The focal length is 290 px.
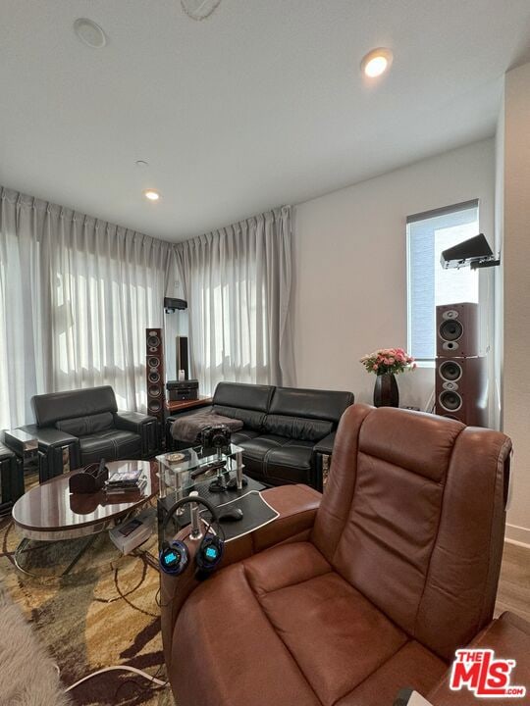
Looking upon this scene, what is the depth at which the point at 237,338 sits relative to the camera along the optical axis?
155 inches

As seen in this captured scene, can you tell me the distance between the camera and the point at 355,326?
3.08m

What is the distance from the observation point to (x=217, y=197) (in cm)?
319

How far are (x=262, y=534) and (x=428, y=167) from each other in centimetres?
314

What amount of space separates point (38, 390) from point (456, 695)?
3.81m

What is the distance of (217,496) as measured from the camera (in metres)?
1.69

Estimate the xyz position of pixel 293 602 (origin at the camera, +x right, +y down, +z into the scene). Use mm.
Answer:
(98, 845, 995)

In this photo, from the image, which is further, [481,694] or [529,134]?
[529,134]

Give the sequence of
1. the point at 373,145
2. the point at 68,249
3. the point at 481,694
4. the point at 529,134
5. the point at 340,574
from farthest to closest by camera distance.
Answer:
the point at 68,249, the point at 373,145, the point at 529,134, the point at 340,574, the point at 481,694

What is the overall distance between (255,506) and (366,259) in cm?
257

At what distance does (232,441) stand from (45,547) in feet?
4.87

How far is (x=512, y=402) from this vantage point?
5.94 ft

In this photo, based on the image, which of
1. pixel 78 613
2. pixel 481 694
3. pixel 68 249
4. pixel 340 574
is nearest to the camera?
pixel 481 694

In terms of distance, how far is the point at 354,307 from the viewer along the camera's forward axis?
121 inches

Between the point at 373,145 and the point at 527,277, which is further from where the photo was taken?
the point at 373,145

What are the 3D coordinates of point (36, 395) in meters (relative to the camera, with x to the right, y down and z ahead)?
(-2.32, 0.43, 2.99)

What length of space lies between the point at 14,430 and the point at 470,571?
133 inches

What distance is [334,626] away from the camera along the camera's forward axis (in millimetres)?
907

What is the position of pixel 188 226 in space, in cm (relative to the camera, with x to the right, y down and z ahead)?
(-101, -169, 391)

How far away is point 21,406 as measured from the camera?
3014mm

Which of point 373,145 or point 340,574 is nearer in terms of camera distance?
point 340,574

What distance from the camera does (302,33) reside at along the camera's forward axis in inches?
59.2

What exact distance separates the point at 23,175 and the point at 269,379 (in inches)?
124
